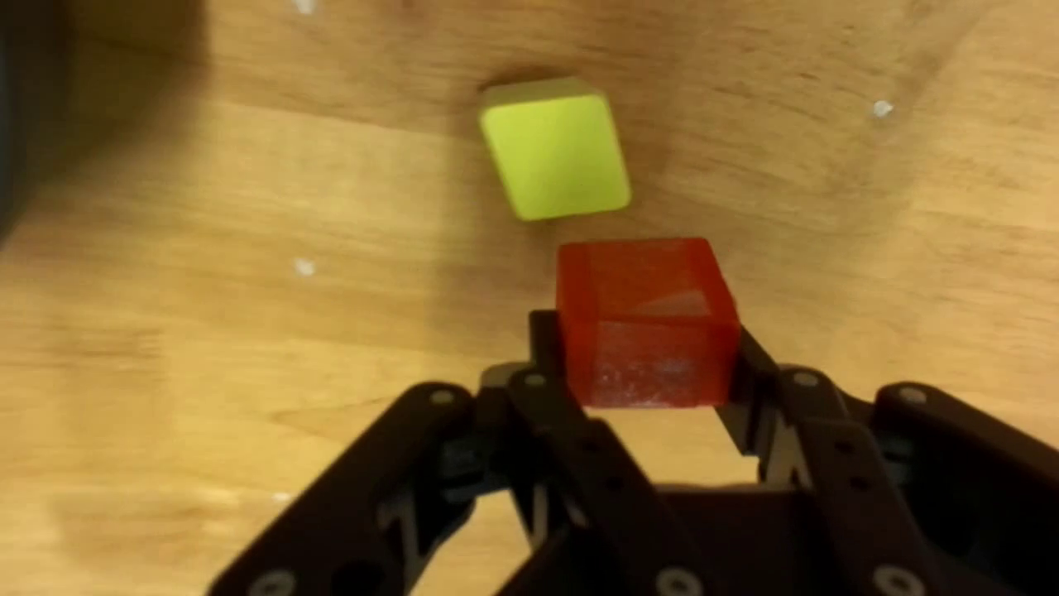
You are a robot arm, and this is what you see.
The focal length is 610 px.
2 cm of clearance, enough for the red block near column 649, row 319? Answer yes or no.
no

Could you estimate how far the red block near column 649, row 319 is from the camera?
about 13.3 cm

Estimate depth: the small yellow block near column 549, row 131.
about 14.1 cm

